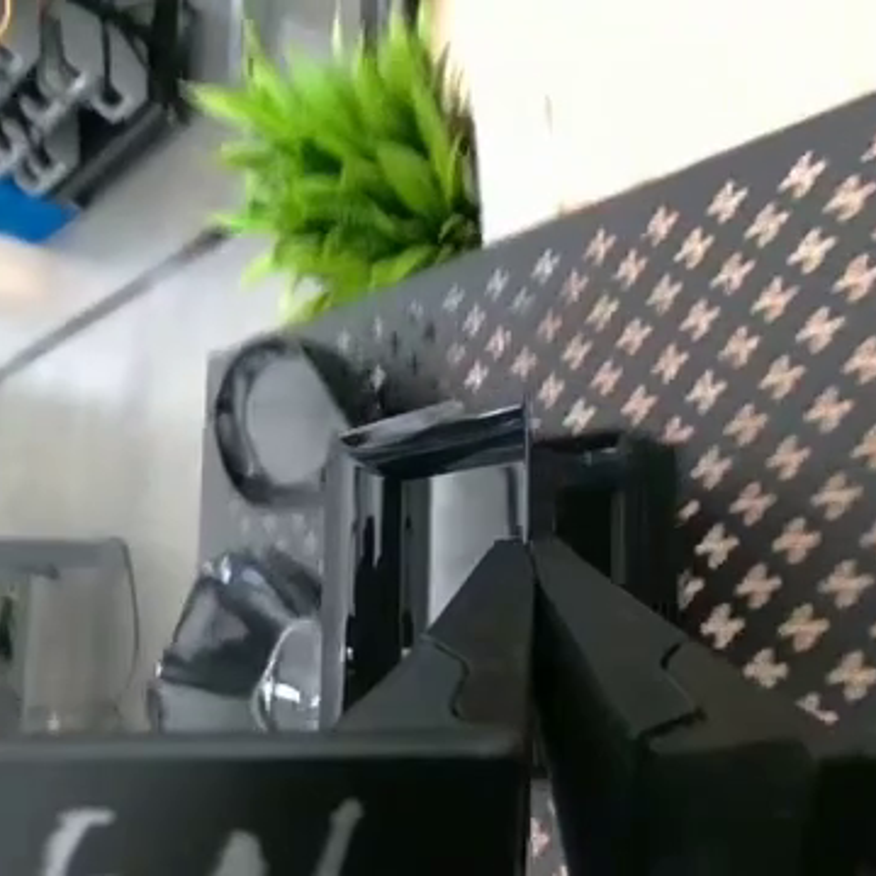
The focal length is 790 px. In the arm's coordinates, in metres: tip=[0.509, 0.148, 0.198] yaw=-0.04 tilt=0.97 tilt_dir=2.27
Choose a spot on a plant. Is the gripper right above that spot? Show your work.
Plant: pixel (349, 154)
Spot straight below the gripper: (756, 617)
Gap right in the image ≈ -0.125 m
Gap up in the image ≈ 0.170 m
Image right, in the arm's axes = (cos(yaw), sin(yaw)) = (cos(-0.04), sin(-0.04)) = (0.999, -0.040)
Image up, in the arm's axes = (-sin(yaw), cos(yaw)) = (0.040, 0.999)
Move = gap right × image right + gap up × image up = -0.125 × (0.999, -0.040) + 0.170 × (0.040, 0.999) = (-0.118, 0.175) m
New position = tip + move = (0.509, 0.148) + (-0.118, 0.175) = (0.391, 0.323) m
Length of the move = √((-0.118)² + 0.175²) = 0.211 m
Lined up (within 0.02 m)? 0.211 ≥ 0.02, so no
